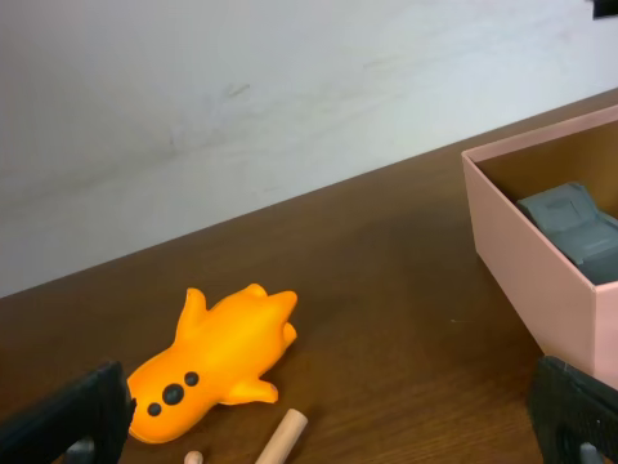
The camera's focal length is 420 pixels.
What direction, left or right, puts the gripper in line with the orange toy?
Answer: Left.
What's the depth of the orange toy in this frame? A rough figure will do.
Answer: 31 cm.
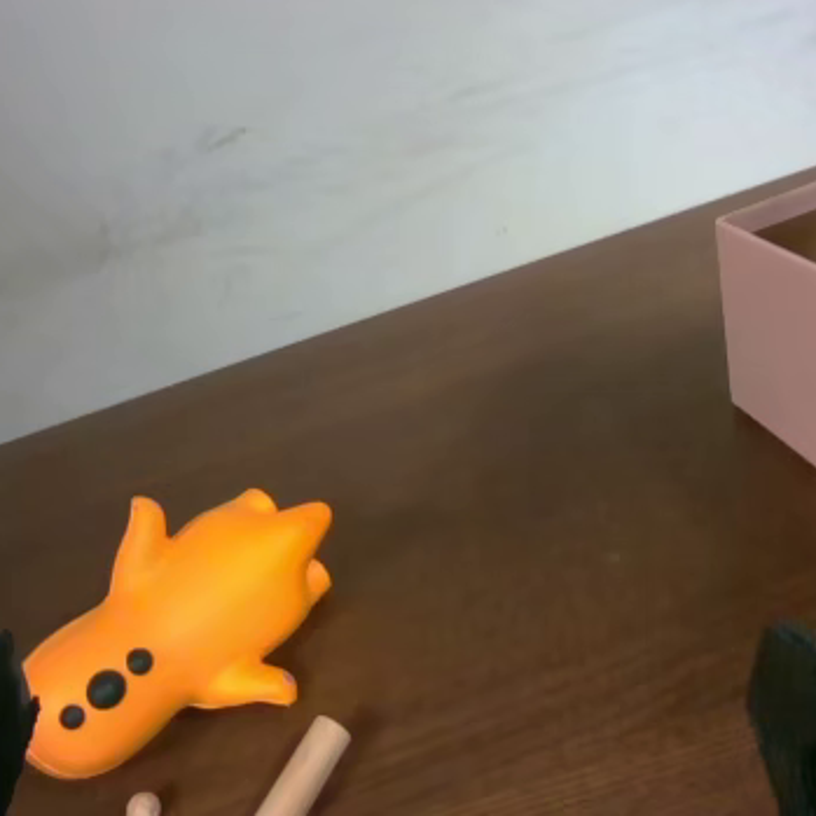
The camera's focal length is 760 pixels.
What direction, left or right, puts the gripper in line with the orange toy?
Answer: Left.
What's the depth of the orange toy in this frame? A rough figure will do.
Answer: 31 cm.
